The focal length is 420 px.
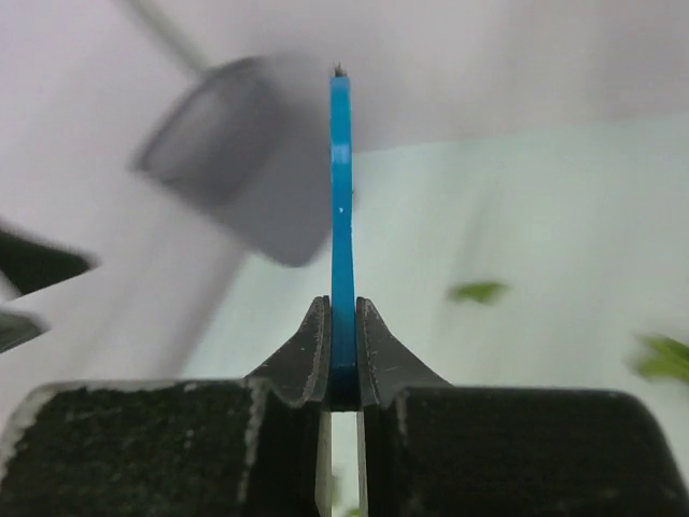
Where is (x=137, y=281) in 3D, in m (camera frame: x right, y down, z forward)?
(-0.405, 0.055, 0.810)

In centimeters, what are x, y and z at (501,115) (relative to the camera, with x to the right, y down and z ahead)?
(24.7, -21.7, 65.3)

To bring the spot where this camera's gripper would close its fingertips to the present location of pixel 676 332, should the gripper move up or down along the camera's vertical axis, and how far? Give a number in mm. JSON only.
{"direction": "down", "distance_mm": 58}

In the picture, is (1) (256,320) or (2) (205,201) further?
(1) (256,320)

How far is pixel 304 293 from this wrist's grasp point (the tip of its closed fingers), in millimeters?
577

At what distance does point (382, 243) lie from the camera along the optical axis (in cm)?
67.4

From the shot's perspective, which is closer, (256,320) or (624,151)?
(624,151)

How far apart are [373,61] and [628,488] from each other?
2.350 feet

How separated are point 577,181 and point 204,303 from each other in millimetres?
744

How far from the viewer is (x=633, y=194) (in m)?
0.477

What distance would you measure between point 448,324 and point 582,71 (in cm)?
37.3

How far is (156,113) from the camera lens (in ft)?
2.674

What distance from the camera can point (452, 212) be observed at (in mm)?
625

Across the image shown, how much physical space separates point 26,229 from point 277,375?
0.782m

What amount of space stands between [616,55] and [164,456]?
0.639m

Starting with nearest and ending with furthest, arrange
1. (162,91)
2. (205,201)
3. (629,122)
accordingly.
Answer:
(629,122)
(205,201)
(162,91)

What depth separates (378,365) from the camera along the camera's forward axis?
0.086 meters

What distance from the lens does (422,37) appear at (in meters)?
0.591

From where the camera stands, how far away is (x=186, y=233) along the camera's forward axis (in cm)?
87.8

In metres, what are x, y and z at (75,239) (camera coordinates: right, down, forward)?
(-0.472, -0.024, 0.727)

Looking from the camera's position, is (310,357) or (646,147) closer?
(310,357)

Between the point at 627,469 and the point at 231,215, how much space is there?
673 millimetres

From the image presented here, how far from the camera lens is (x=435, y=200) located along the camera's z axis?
2.169 ft

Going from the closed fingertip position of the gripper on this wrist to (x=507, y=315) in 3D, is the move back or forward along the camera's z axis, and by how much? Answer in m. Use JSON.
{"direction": "forward", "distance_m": 0.338}

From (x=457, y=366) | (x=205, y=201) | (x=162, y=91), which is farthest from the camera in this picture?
(x=162, y=91)

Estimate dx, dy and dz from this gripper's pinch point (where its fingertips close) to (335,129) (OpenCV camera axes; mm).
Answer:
(-2, -63, 6)

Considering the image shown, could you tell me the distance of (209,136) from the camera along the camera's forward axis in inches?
22.81
